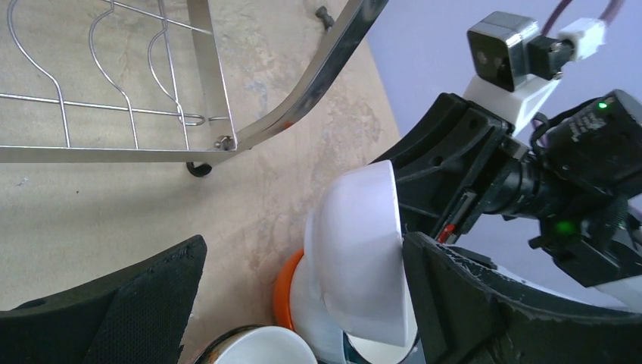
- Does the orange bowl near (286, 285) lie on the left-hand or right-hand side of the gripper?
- left
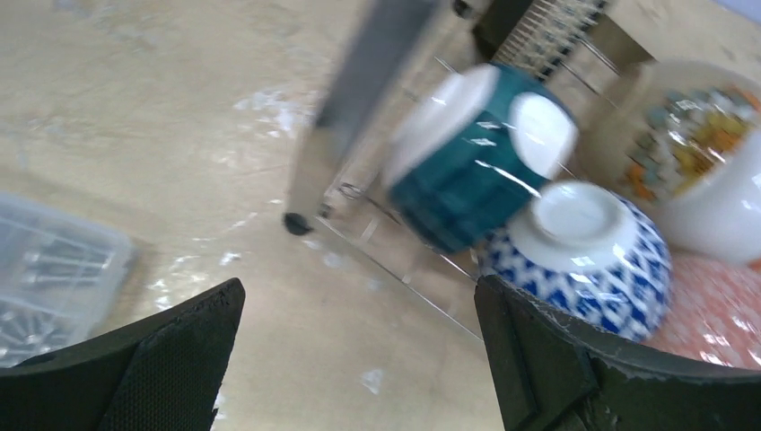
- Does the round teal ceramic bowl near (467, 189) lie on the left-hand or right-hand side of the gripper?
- right
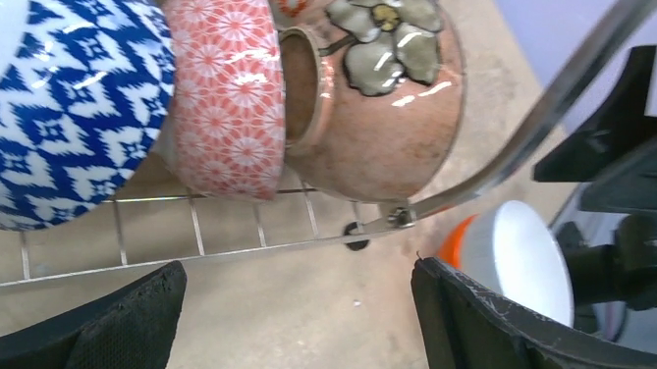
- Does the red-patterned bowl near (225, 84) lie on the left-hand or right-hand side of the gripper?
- left
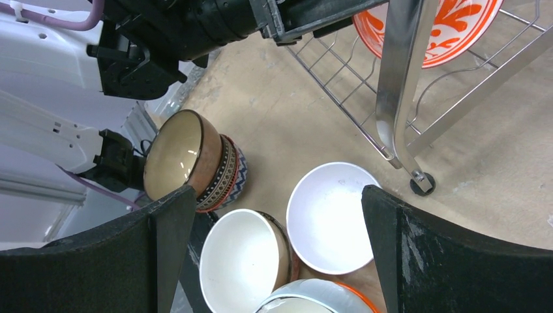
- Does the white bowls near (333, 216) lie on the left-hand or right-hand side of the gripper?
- right
